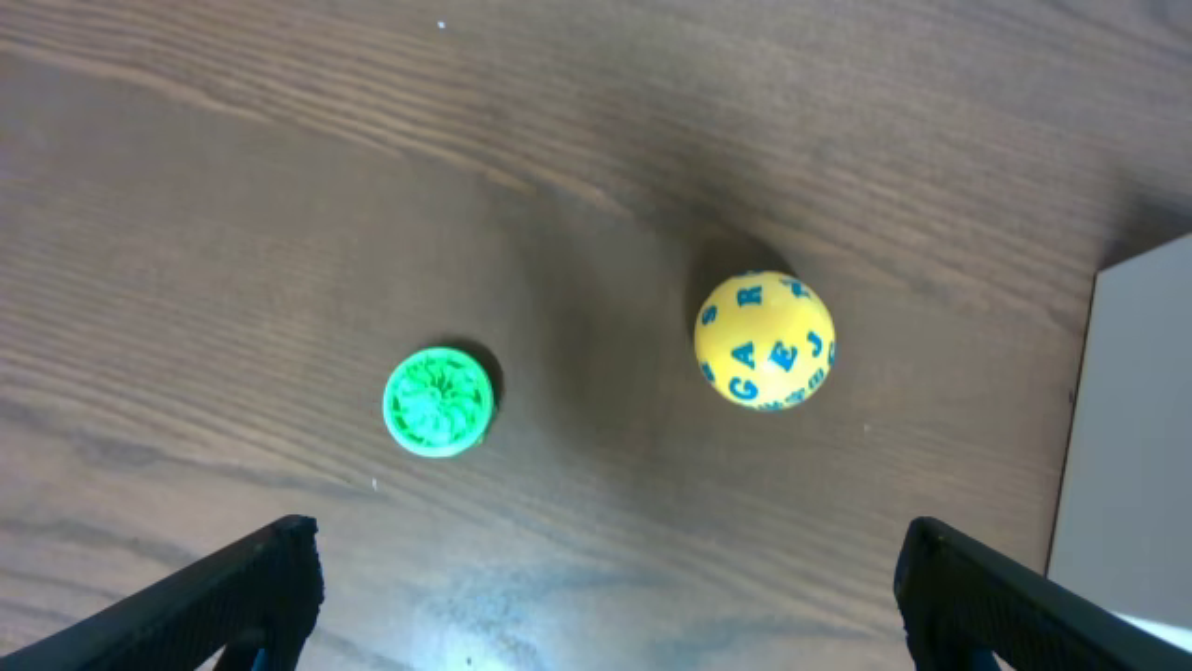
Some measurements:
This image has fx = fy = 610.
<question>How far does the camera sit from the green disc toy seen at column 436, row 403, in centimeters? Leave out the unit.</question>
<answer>28.6</answer>
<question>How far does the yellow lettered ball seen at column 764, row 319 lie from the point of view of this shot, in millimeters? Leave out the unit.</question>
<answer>263</answer>
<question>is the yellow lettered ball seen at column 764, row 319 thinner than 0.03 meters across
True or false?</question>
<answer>false</answer>
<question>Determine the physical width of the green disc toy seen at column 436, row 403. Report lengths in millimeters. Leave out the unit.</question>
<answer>52</answer>
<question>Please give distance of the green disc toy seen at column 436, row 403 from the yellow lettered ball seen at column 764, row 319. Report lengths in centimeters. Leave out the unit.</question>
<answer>15.5</answer>
